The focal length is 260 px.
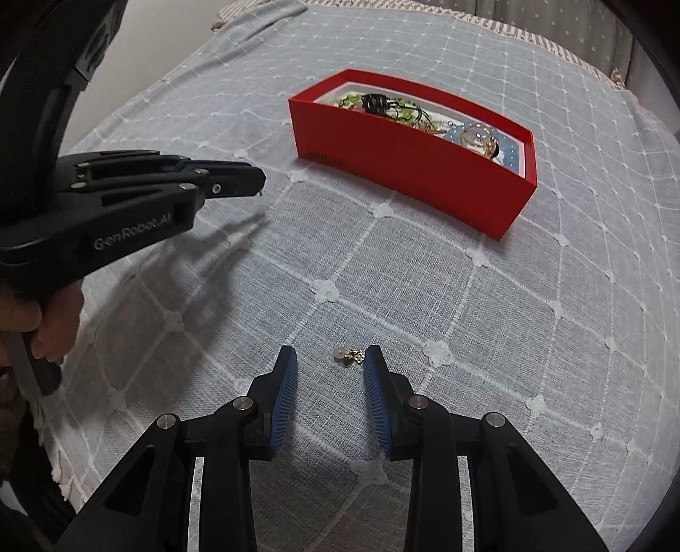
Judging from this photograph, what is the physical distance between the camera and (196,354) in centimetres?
13.3

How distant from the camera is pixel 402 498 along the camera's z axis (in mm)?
90

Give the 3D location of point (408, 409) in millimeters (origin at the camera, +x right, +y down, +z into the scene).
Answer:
(24, 39, 74)

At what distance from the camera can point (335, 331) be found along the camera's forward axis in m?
0.136

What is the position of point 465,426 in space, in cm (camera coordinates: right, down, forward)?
(4.3, 4.5, 6.7)

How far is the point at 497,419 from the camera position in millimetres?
63

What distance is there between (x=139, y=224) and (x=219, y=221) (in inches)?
4.49

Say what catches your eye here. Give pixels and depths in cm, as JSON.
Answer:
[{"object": "pearl earring", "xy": [348, 354], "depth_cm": 12.9}, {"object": "red box", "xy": [408, 170], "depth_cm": 15.9}]

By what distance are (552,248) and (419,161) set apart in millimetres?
129

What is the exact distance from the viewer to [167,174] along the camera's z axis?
90 mm

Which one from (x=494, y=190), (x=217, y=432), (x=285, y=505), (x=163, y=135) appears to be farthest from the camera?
(x=163, y=135)

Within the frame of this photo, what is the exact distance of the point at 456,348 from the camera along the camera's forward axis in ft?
0.411

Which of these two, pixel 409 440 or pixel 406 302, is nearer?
pixel 409 440

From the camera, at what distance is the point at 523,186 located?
0.113 m

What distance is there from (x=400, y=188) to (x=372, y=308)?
0.095 m

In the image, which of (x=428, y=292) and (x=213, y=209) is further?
(x=213, y=209)

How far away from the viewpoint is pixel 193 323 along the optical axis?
0.467ft

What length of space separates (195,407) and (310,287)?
96mm
